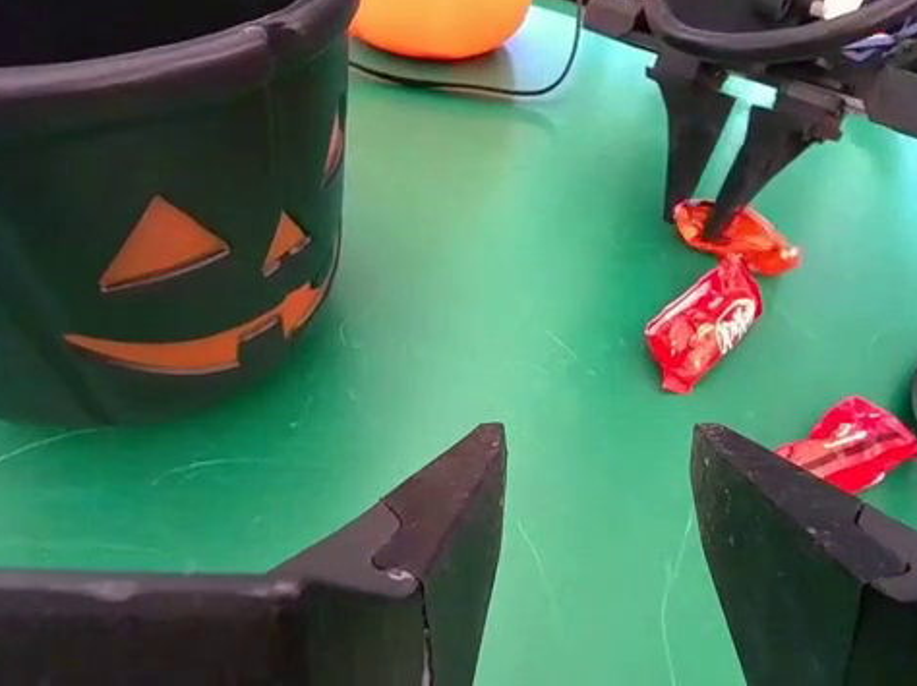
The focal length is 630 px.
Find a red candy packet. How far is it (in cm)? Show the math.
Location: (859, 443)
Edges: (825, 416), (875, 482)
Size in pixels = √((875 - 825)² + (482 - 416)²) = 83 px
Real size ≈ 3.1 cm
Depth = focal length × real size / size in pixels = 630 × 3.1 / 83 = 23.5 cm
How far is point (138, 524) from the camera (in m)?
0.197
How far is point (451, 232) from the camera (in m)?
0.316
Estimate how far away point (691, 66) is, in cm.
29.5
